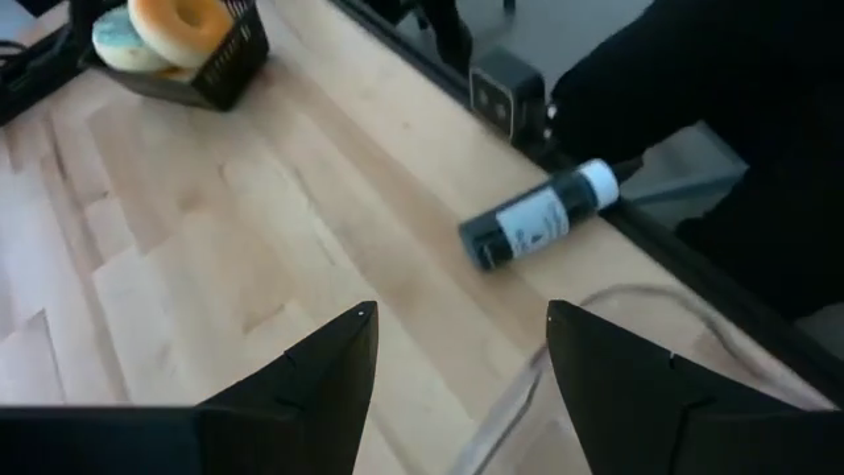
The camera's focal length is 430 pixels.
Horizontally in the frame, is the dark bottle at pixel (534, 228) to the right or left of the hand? Right
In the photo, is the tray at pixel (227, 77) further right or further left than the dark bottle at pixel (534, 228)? Left
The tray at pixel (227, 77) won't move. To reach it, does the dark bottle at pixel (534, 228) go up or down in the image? Up
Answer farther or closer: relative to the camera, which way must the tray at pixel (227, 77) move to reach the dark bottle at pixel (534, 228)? Closer
